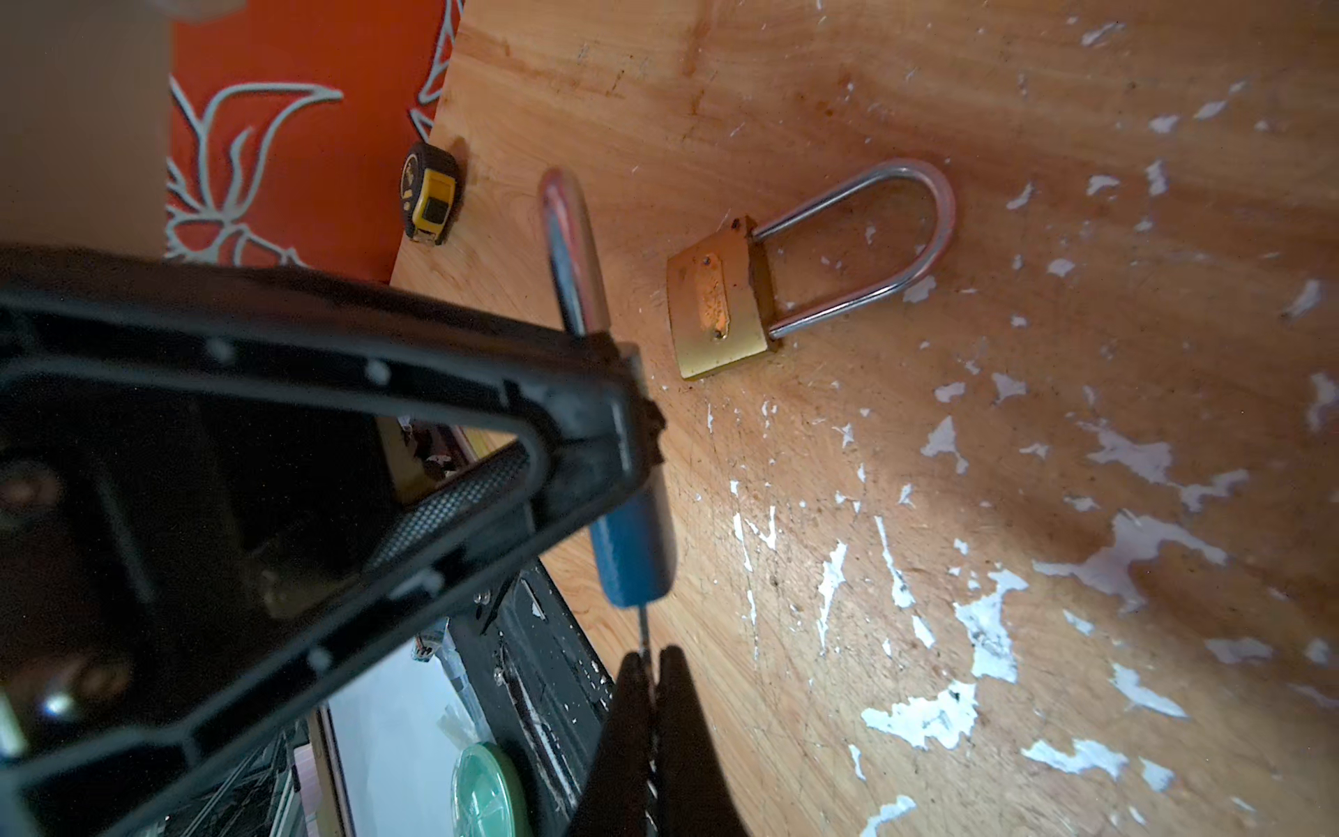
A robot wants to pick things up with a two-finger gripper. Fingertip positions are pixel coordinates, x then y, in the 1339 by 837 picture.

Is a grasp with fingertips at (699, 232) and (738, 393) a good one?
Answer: Yes

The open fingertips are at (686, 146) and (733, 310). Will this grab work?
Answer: No

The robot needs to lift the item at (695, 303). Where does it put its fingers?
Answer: [[780, 194], [812, 359]]

